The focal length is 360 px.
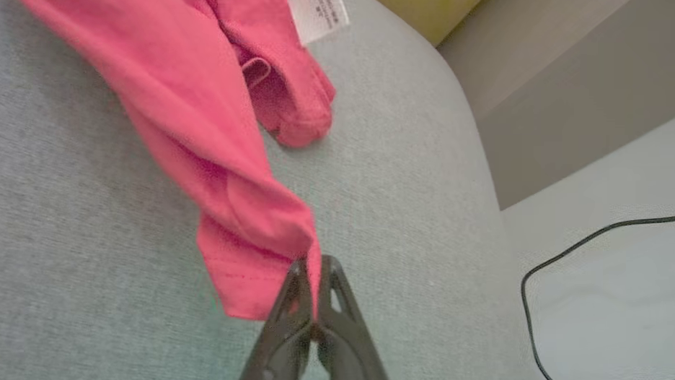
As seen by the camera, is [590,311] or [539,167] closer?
[590,311]

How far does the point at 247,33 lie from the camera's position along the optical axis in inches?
8.04

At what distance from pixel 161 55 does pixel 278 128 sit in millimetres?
85

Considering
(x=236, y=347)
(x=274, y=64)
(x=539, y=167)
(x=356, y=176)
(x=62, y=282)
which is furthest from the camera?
(x=539, y=167)

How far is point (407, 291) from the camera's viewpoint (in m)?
0.229

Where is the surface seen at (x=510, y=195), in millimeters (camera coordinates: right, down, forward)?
(323, 12, 693)

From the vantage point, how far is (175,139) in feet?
0.465

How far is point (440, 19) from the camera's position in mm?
587

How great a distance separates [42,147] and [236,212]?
9.3cm

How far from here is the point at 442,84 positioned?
1.468 ft

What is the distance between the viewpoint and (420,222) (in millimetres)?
269

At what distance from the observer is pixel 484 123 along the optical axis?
21.23 inches

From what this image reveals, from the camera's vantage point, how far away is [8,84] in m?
0.145

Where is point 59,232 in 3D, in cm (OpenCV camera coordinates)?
(-11.1, 1.6, 13.2)

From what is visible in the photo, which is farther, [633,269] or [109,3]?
[633,269]

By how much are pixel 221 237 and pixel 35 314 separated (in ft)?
0.241

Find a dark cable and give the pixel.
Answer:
[526,299]

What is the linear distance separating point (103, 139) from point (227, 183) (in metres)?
0.076
